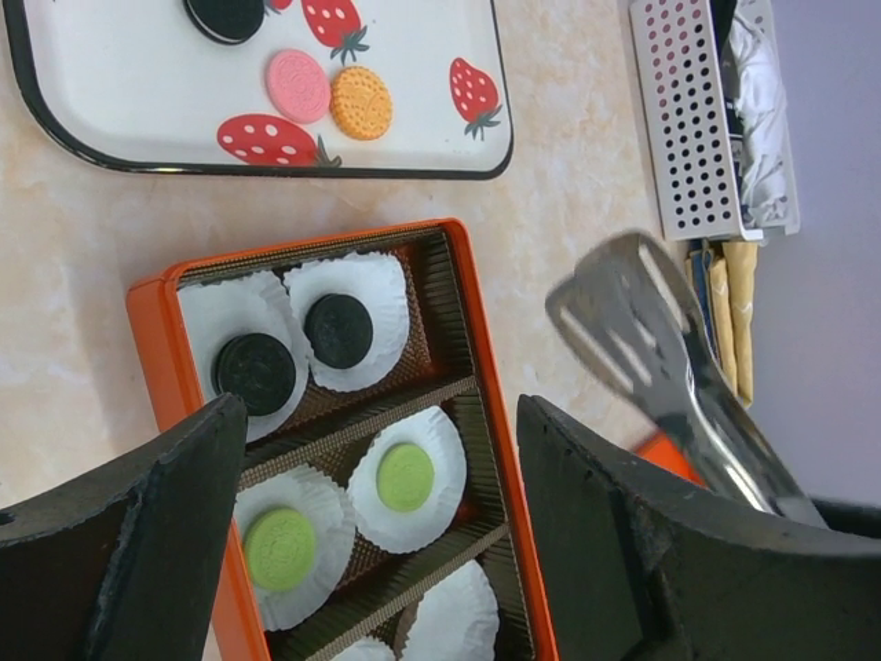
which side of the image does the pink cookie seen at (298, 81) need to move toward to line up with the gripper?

right

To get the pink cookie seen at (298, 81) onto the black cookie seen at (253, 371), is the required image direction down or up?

down

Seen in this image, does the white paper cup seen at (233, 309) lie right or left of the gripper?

left

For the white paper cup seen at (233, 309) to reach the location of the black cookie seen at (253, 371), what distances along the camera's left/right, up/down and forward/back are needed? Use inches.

right 0.4 inches, down 1.3 inches, forward 0.1 inches

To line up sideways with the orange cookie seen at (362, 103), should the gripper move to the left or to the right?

left

